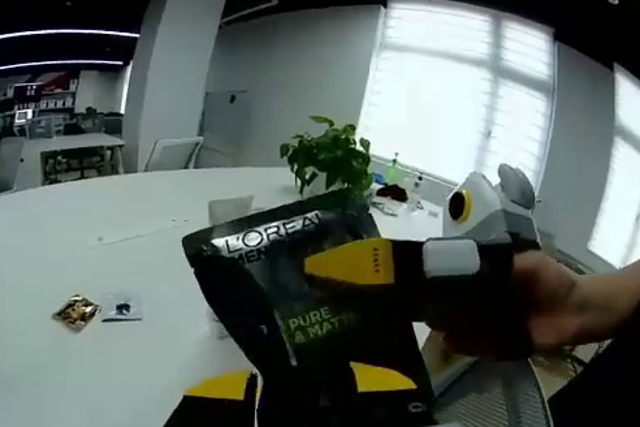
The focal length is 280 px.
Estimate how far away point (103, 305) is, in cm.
33.6
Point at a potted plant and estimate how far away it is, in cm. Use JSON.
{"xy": [328, 152], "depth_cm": 98.9}
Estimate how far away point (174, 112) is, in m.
2.613
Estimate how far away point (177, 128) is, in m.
2.742
